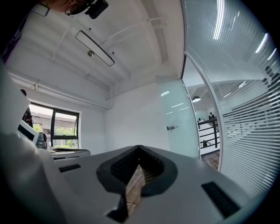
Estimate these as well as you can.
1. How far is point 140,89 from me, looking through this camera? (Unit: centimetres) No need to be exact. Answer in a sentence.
In this image, the depth of point 140,89 is roughly 228 centimetres.
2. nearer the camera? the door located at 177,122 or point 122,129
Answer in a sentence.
From the camera's viewpoint, the closer of the door located at 177,122 and point 122,129 is the door located at 177,122.
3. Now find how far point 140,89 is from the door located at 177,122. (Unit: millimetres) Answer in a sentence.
The distance from the door located at 177,122 to point 140,89 is 1614 millimetres.
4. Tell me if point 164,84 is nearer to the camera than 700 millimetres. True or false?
False
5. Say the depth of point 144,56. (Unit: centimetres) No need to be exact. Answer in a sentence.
Point 144,56 is at a depth of 199 centimetres.
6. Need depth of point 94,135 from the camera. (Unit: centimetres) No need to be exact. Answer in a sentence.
Relative to the camera, point 94,135 sits at a depth of 217 centimetres.
